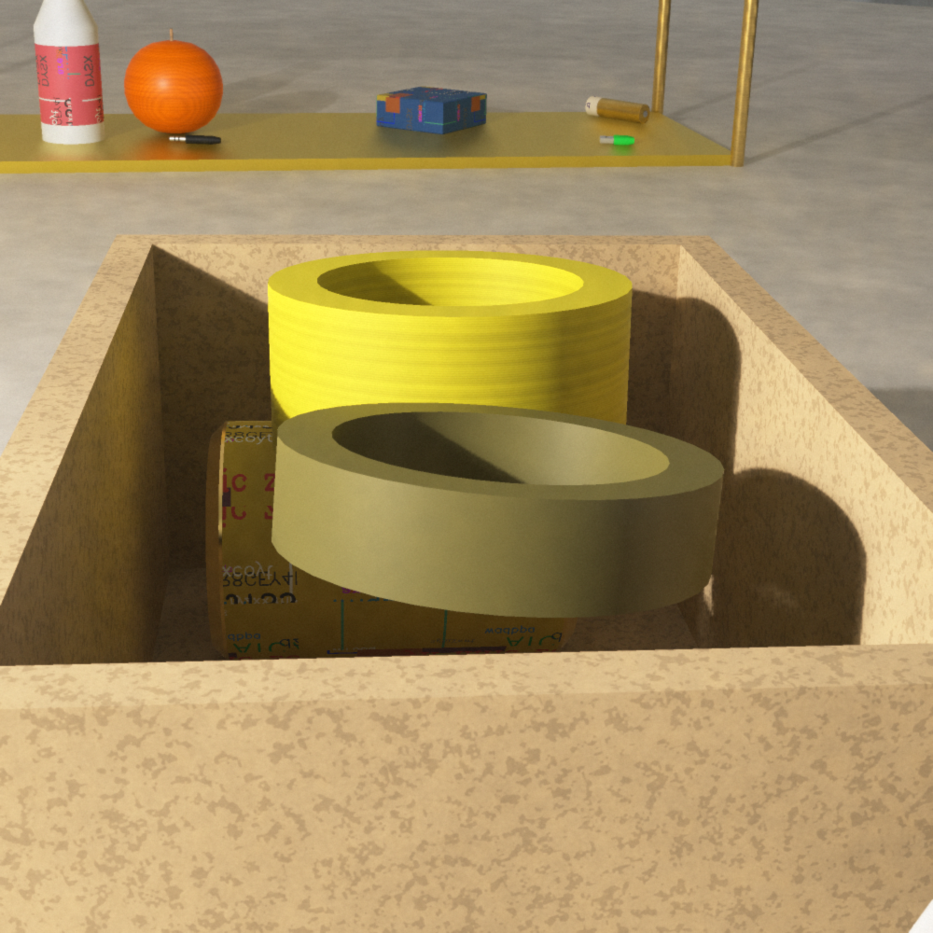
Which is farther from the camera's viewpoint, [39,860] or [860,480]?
[860,480]

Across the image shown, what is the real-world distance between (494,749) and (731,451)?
229 mm

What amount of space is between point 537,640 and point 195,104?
0.930 m

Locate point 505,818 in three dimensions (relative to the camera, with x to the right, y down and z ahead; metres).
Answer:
(0.006, 0.056, 0.237)

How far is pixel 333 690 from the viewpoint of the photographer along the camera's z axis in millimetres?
228

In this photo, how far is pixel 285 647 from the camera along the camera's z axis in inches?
17.60

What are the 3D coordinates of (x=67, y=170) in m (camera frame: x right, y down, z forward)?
(-0.316, -0.235, 1.185)

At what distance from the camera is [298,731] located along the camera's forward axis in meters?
0.227

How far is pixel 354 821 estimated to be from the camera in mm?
234

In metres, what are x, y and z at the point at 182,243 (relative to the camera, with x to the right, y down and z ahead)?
(-0.092, -0.072, 0.486)

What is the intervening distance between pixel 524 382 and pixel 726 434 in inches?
3.46

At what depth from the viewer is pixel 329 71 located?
5.846 ft

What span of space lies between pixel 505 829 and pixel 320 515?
9.1cm

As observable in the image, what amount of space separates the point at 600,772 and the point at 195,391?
0.990 feet

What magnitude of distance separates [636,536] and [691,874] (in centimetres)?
7.6

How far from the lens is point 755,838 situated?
0.796 ft

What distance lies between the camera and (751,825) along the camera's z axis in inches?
9.51

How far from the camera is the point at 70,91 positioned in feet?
4.052

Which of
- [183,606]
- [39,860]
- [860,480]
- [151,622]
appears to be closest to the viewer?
[39,860]

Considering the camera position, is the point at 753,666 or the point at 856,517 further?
the point at 856,517

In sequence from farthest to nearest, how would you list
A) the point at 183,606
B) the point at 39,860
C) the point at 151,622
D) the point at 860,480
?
the point at 183,606, the point at 151,622, the point at 860,480, the point at 39,860

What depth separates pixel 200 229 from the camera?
1020mm
